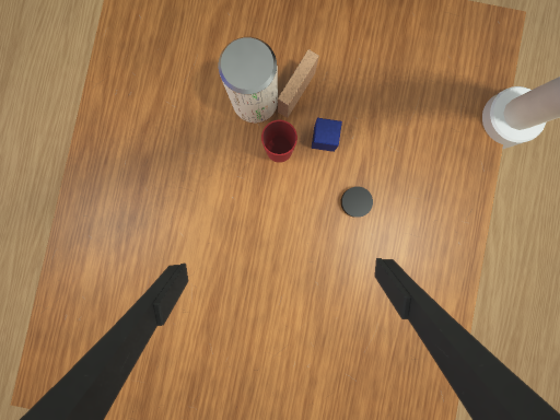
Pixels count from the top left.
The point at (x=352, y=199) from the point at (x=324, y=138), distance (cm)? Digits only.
11
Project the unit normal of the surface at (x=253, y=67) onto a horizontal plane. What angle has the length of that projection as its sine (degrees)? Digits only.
0
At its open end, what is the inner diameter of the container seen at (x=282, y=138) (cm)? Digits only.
5
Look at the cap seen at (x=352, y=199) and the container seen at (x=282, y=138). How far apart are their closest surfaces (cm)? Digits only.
10
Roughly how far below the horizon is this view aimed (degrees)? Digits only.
88
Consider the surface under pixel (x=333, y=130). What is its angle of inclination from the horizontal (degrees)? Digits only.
0
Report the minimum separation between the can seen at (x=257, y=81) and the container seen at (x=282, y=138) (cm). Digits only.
3
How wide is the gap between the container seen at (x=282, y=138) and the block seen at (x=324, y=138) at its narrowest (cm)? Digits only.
3
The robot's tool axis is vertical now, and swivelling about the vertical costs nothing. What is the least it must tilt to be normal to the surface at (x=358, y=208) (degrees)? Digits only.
0
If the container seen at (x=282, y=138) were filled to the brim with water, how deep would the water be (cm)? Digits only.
6
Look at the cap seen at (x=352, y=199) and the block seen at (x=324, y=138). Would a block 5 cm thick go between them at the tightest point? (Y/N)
Y.
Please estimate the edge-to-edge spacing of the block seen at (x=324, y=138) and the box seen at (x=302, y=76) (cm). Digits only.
4
